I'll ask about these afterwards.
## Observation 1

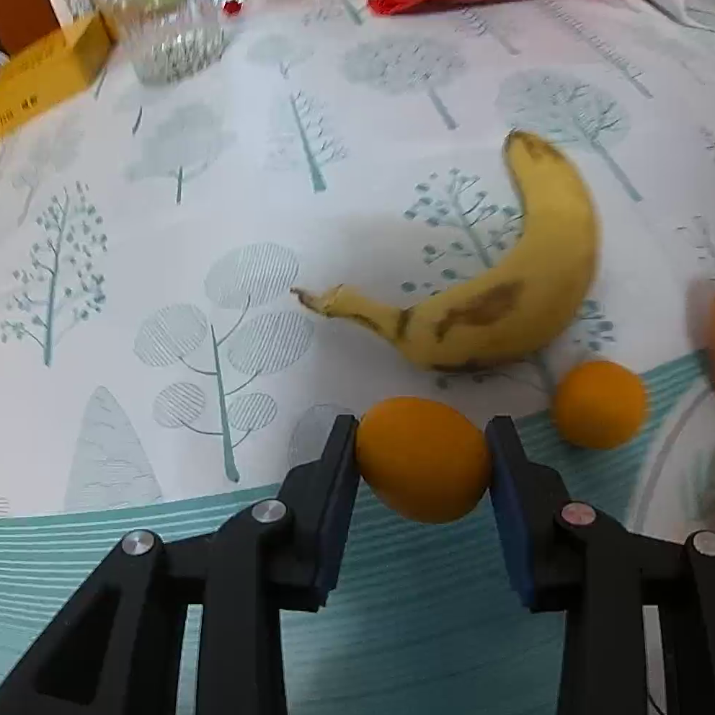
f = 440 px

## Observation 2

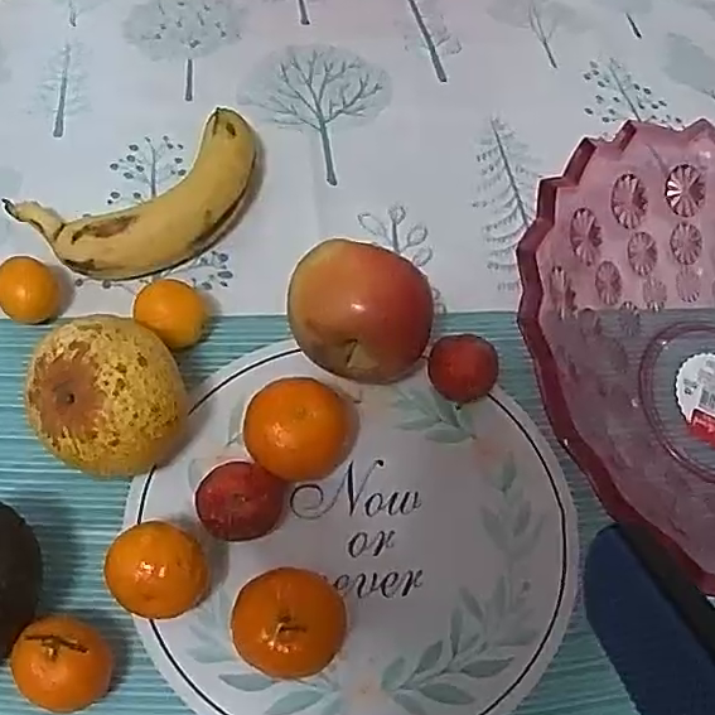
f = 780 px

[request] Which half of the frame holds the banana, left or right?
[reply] left
